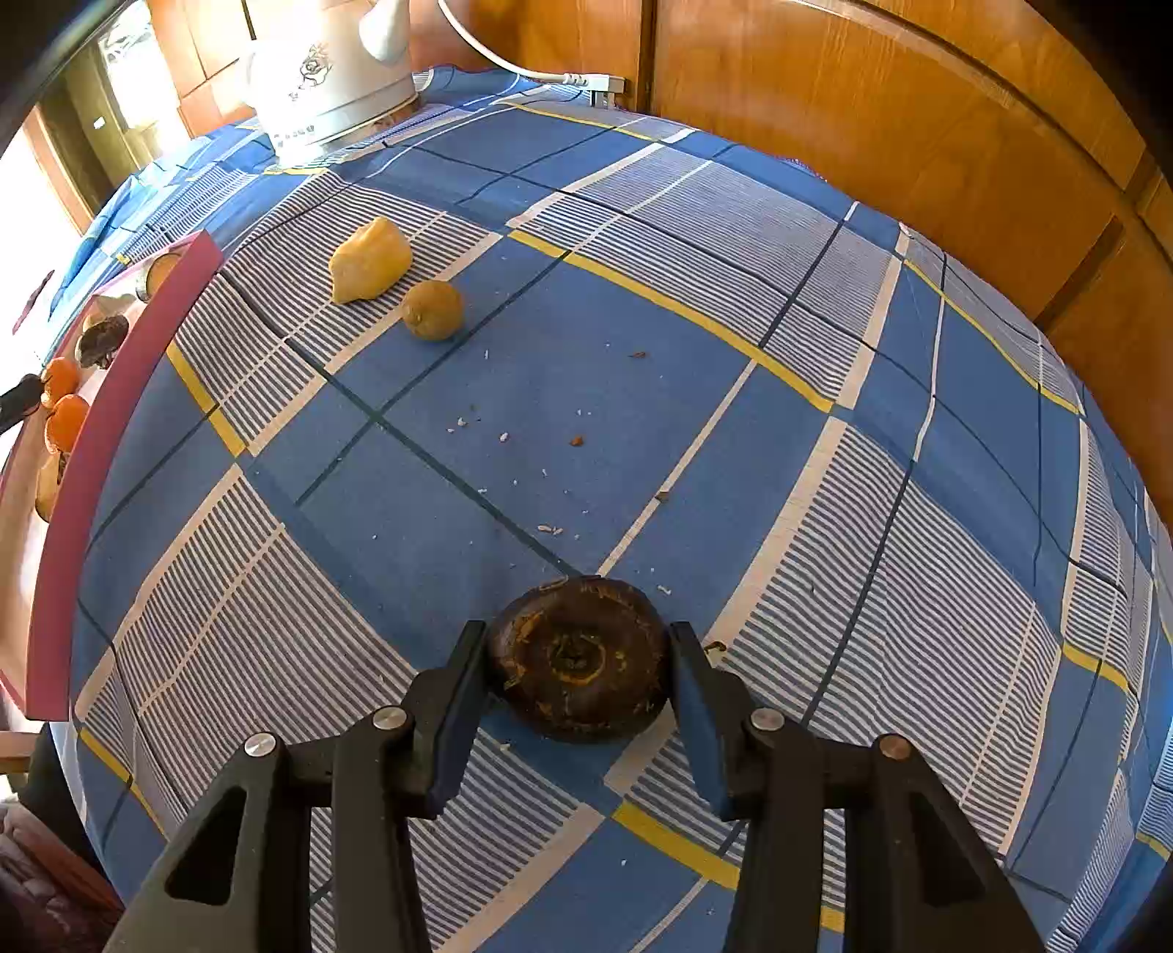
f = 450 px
Which border of the image, right or left, is nearer to the cloth located at 836,454?
right
If you crop this photo a little at a time from the bottom edge, which of the dark brown round fruit located at 580,663 or the small tan ball-shaped fruit located at 429,309 gets cut off first?
the dark brown round fruit
If claim one is that the dark brown round fruit located at 580,663 is narrower than the small tan ball-shaped fruit located at 429,309 and claim two is that the dark brown round fruit located at 580,663 is wider than the small tan ball-shaped fruit located at 429,309, which is mistaken, claim two or claim one?
claim one
If the left arm grips the dark brown round fruit located at 580,663 across its width and the right arm grips the small tan ball-shaped fruit located at 429,309 the same way, which arm's gripper is open wider, right arm or left arm?
left arm
